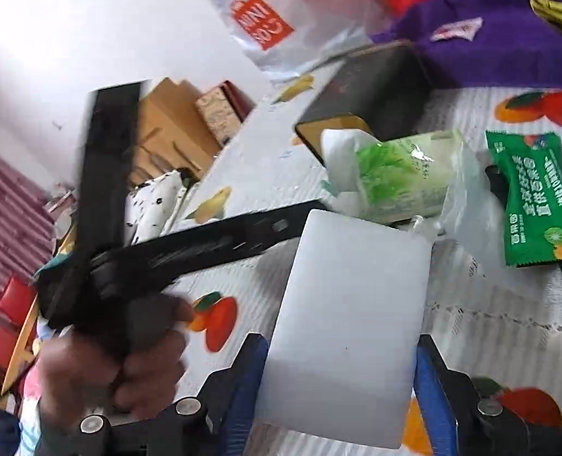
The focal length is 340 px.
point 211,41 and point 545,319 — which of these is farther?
point 211,41

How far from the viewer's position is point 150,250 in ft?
0.462

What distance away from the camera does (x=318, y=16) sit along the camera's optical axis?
1.421 feet

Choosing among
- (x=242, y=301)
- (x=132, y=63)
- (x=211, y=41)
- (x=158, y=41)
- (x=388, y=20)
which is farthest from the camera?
(x=132, y=63)

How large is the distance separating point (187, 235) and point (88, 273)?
5.3cm

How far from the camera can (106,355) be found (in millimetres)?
148

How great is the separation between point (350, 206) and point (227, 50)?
765mm

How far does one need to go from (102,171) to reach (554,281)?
23.4 centimetres

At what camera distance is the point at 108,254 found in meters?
0.137

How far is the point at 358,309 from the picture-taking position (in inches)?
4.31

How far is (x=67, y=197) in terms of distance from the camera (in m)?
2.547

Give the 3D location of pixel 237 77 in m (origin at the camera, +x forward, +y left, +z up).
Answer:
(0.874, 0.134, 0.418)

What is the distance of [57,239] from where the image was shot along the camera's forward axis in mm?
2526

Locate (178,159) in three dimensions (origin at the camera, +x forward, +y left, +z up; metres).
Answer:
(1.219, 0.391, 0.258)

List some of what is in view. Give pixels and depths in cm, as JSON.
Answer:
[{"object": "white foam block", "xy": [348, 321], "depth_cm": 10.8}, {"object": "green snack packet", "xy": [540, 200], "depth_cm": 14.7}]

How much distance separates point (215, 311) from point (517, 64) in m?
0.348

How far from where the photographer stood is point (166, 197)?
1.273 metres

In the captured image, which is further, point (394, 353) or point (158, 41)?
point (158, 41)
